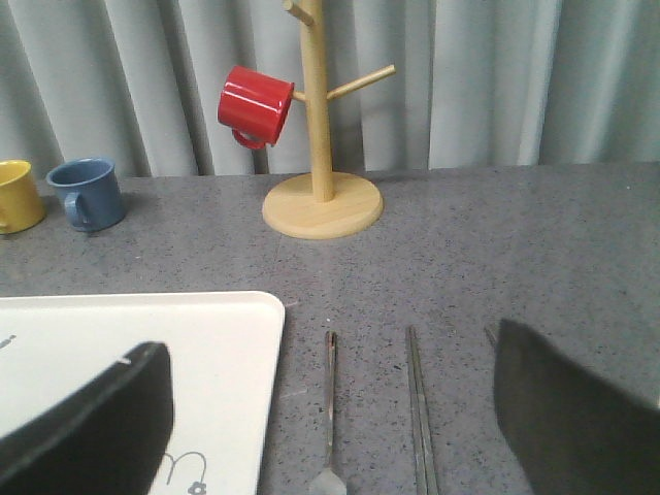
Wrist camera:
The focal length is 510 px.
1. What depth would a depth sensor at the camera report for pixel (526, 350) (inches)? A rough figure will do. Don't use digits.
four inches
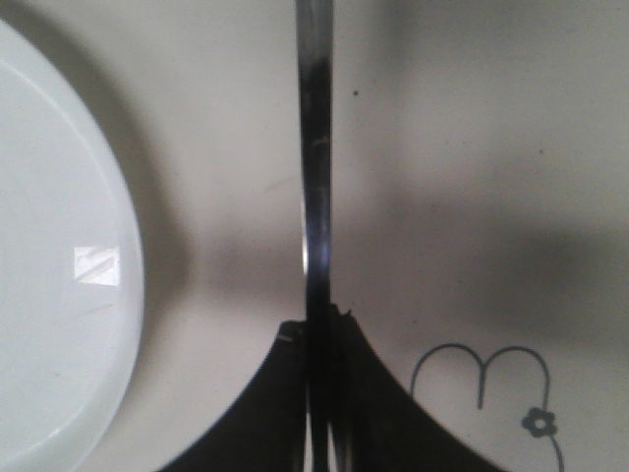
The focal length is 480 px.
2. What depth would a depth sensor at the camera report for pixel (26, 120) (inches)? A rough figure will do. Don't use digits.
six inches
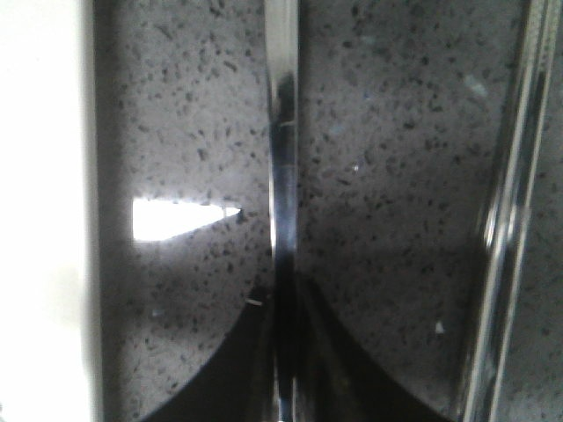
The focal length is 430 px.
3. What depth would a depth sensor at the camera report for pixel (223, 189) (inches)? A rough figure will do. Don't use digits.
five inches
